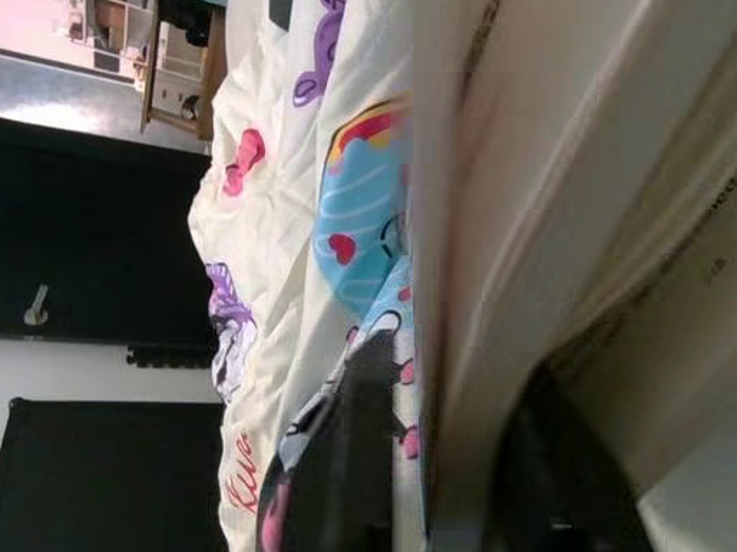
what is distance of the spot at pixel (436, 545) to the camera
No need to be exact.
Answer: About 0.09 meters
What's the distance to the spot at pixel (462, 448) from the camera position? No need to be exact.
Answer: About 0.08 meters
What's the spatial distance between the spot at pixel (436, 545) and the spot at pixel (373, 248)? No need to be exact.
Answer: About 0.16 meters
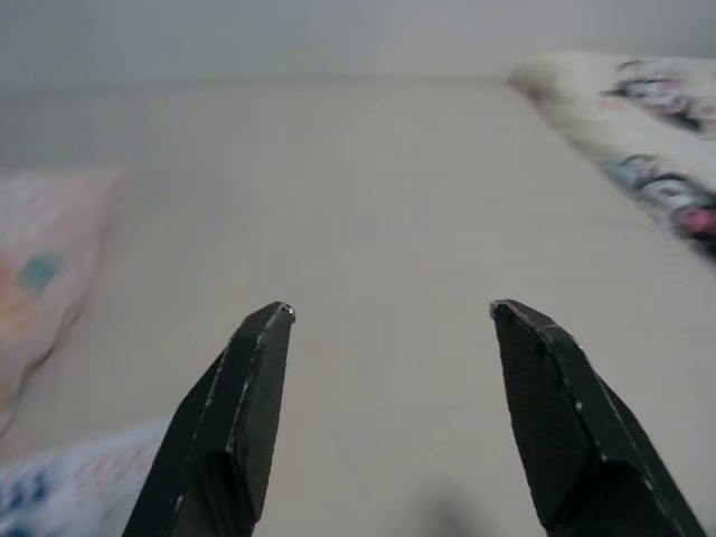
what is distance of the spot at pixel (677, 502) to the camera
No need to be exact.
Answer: About 0.06 meters
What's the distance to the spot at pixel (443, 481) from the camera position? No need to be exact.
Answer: About 0.36 meters
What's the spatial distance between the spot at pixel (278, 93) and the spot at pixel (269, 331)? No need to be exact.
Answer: About 0.80 meters
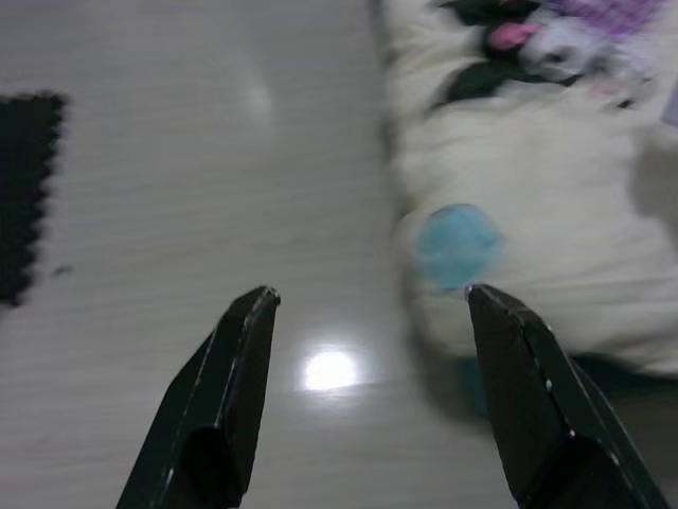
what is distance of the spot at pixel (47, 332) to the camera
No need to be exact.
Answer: About 0.82 meters
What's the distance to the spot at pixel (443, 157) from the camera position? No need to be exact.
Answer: About 0.44 meters
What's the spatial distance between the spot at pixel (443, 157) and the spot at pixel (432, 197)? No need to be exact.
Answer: About 0.05 meters
